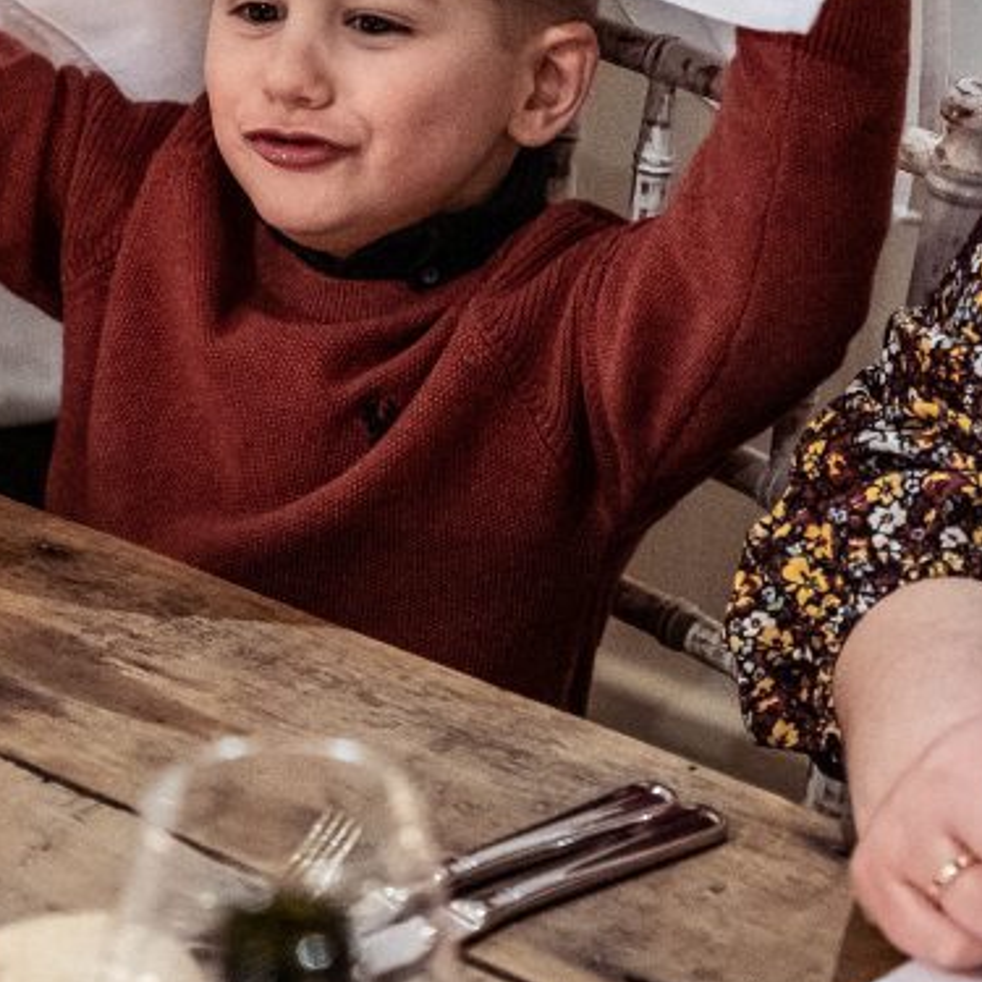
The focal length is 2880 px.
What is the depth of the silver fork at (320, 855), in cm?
73.6
